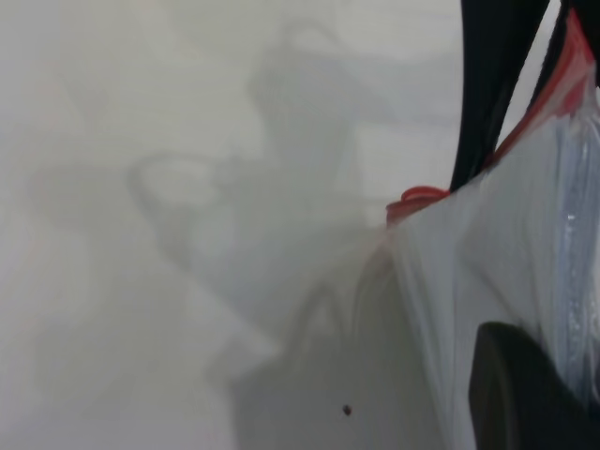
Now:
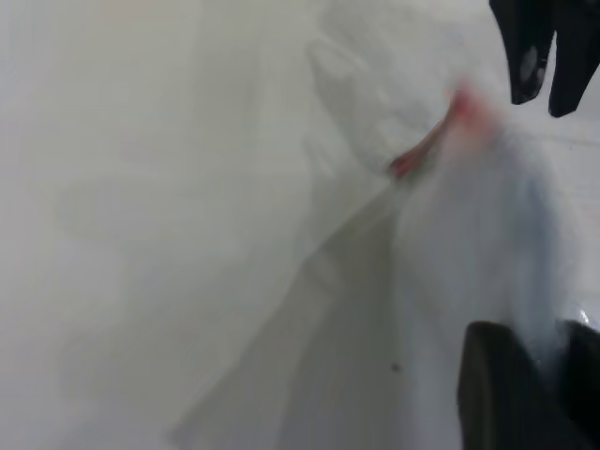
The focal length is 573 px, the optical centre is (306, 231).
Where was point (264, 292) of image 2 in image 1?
[198, 340]
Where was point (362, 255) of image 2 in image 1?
[306, 284]
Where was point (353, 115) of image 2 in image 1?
[291, 125]
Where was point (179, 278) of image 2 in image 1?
[99, 337]
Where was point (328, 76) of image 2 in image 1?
[261, 83]
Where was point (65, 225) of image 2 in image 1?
out of view
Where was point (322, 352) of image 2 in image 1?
[267, 403]
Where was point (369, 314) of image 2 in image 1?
[317, 351]
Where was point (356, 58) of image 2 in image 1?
[291, 59]
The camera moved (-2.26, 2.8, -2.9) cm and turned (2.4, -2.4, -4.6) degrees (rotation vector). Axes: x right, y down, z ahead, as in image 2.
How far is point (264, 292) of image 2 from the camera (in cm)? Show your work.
Same point in image 1: (198, 340)
Lens distortion: small
Without the rotation = (198, 340) rotated by (-2.4, 2.4, 4.6) degrees = (212, 356)
Shift in y = 356 - 292 = 64 px
Pixels from centre = 356 - 231 = 125 px
Depth = (focal length * move down - pixels from centre * move ahead) / shift = (573 * 2.8 - 125 * (-2.9)) / 64 = (1604.4 - (-362.5)) / 64 = 1966.9 / 64 = 30.7 cm
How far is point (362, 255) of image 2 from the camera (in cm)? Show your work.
Same point in image 1: (306, 284)
Lens distortion: small
Without the rotation = (306, 284) rotated by (-2.4, 2.4, 4.6) degrees = (325, 309)
Shift in y = 309 - 255 = 54 px
Pixels from centre = 309 - 231 = 78 px
Depth = (focal length * move down - pixels from centre * move ahead) / shift = (573 * 2.8 - 78 * (-2.9)) / 54 = (1604.4 - (-226.2)) / 54 = 1830.6 / 54 = 33.9 cm
